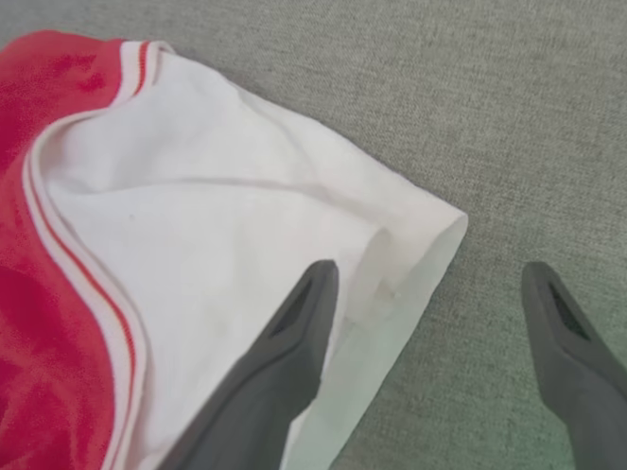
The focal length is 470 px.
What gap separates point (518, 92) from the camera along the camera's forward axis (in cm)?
14.0

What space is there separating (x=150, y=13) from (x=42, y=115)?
0.060 m

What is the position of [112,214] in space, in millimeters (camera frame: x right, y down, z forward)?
(-56, -7, 151)

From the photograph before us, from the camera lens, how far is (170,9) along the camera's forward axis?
196mm

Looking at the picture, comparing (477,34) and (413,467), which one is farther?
(477,34)

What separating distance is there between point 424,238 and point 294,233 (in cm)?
3.4

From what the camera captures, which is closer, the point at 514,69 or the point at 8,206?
the point at 514,69

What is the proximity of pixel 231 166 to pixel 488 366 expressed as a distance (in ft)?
0.304

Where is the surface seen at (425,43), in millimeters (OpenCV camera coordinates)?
(38, -66, 155)

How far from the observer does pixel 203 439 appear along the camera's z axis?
0.240 feet

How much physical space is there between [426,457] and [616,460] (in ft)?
0.240

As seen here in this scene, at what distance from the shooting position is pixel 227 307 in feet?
0.437

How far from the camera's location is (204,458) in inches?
2.82

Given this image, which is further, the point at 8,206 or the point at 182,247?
the point at 8,206

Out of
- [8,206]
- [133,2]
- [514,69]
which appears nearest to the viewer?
[514,69]

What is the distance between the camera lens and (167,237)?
0.144 meters

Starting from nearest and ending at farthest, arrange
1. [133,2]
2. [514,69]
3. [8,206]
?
[514,69]
[8,206]
[133,2]

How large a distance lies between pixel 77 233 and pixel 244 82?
7.1 centimetres

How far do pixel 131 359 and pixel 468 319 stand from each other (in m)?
0.090

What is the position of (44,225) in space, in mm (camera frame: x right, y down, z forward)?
(-76, -3, 155)

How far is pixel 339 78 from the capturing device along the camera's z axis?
0.162 metres

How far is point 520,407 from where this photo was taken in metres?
0.121

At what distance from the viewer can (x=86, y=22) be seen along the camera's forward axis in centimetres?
20.9
